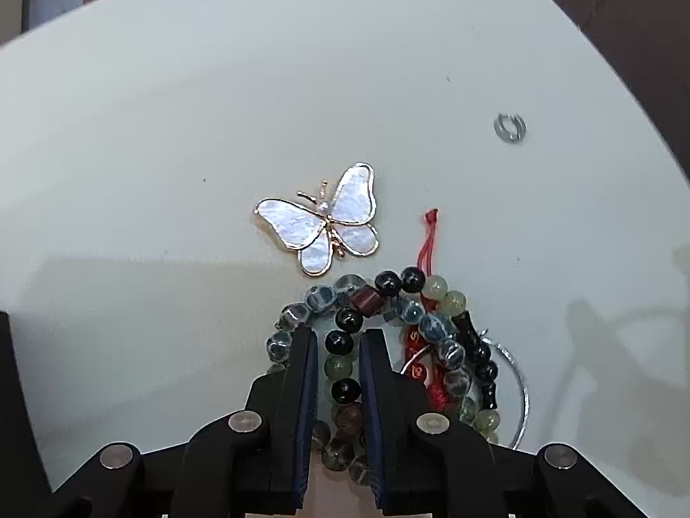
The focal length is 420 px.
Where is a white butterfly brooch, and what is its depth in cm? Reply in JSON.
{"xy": [329, 231], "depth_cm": 14.0}
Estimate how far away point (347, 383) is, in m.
0.115
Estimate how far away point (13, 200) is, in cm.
13.2
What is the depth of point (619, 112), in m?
0.172
